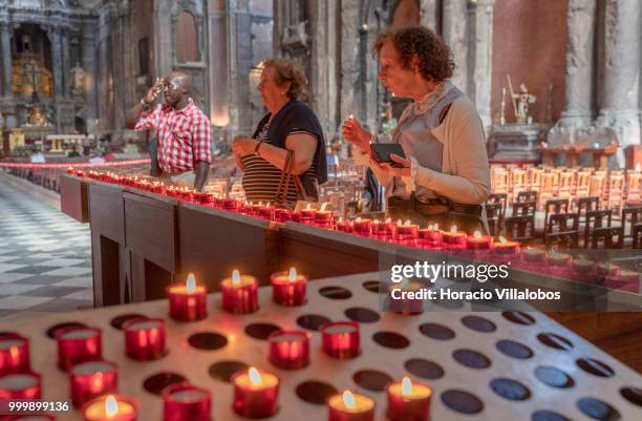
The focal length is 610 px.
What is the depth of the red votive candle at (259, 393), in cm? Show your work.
Endpoints: (254, 367), (254, 419)
True span ≈ 8.4 cm
Apparent span = 419 − 367 = 52 px
Distance from the camera = focal length × true span / apparent span = 610 × 8.4 / 52 = 98.5 cm
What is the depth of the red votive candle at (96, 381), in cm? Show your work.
Endpoints: (69, 381), (117, 381)
True span ≈ 7.8 cm
Apparent span = 117 − 69 = 48 px
Distance from the camera = focal length × true span / apparent span = 610 × 7.8 / 48 = 99.1 cm
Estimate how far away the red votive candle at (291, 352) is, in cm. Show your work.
Endpoints: (268, 349), (309, 349)
True span ≈ 7.6 cm
Apparent span = 309 − 268 = 41 px
Distance from the camera = focal length × true span / apparent span = 610 × 7.6 / 41 = 113.1 cm
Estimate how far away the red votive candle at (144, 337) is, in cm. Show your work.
Endpoints: (123, 339), (166, 339)
True span ≈ 7.9 cm
Apparent span = 166 − 123 = 43 px
Distance from the camera = focal length × true span / apparent span = 610 × 7.9 / 43 = 112.1 cm
